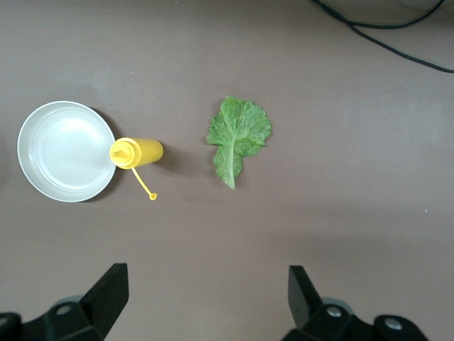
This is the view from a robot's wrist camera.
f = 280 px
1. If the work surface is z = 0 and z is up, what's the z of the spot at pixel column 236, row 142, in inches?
0.7 inches
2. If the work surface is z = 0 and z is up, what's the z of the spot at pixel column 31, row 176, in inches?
0.9 inches
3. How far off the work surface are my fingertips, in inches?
15.6 inches
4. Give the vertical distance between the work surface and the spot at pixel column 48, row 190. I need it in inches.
0.8 inches
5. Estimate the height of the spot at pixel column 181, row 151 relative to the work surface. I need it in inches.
0.0 inches
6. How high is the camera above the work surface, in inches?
21.7 inches
